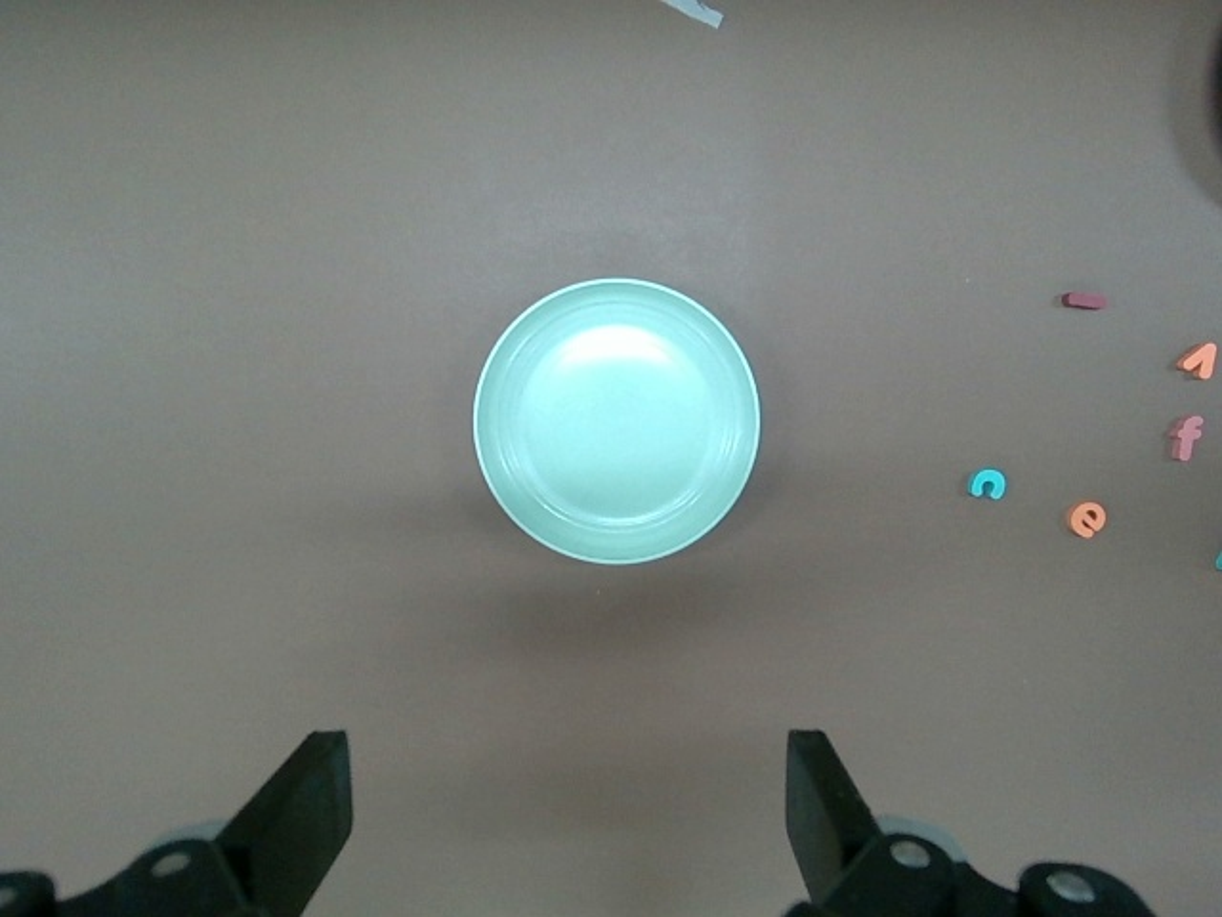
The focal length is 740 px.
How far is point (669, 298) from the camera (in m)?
0.499
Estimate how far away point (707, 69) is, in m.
0.498
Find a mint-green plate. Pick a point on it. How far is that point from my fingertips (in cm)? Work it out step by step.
Where the fingertips would meet: pixel (570, 746), depth ~ 16.4 cm
Mint-green plate: pixel (617, 402), depth ~ 52.8 cm
Forward = object depth - fingertip depth = 52.8 - 16.4 = 36.4 cm
Right of the fingertips ~ 1.1 cm
Down from the fingertips ~ -10.8 cm
Distance = sqrt(forward**2 + right**2 + down**2) = sqrt(36.4**2 + 1.1**2 + (-10.8)**2) = 38.0 cm
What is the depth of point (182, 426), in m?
0.531
